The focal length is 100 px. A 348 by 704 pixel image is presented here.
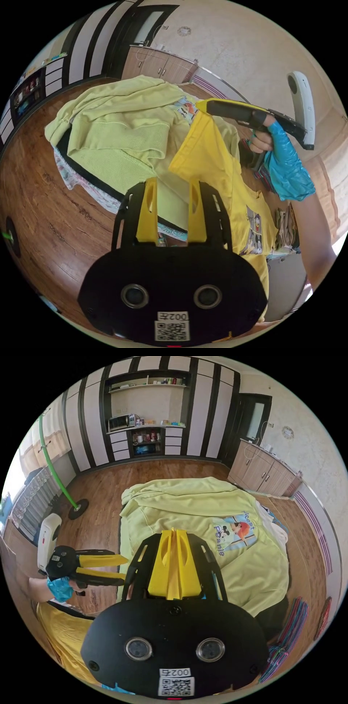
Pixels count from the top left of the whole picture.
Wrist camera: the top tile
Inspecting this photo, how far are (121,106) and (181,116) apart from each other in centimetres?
24.0

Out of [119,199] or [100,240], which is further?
[100,240]

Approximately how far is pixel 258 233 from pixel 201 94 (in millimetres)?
1780

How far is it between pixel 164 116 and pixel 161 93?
0.693 feet

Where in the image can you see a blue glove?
(286, 163)

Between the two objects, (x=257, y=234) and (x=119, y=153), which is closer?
(x=119, y=153)

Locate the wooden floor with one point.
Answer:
(54, 202)

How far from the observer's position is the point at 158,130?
0.217m

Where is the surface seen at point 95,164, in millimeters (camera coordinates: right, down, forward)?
(-192, -31, 203)

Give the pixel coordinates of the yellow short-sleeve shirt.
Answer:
(214,163)

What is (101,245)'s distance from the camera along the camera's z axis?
1.813 feet

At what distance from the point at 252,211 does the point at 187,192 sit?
16.12 inches

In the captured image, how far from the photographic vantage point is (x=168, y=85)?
0.477 meters

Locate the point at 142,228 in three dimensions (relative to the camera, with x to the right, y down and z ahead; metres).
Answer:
(-0.024, 0.037, 0.066)

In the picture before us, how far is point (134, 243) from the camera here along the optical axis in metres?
0.055

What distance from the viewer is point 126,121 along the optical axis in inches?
9.53

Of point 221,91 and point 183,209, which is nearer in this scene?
point 183,209

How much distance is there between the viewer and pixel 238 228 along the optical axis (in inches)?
11.03

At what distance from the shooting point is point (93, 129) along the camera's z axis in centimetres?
19.7

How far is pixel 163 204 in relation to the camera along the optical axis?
238 millimetres
